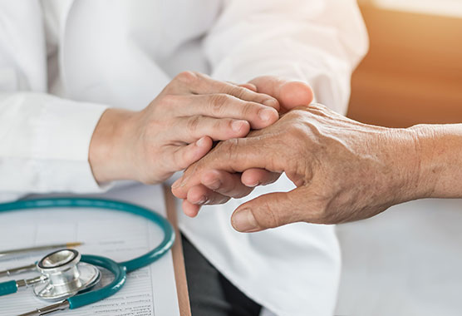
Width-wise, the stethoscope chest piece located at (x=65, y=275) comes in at 1.8 inches.
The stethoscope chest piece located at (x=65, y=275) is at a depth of 22.7 inches.
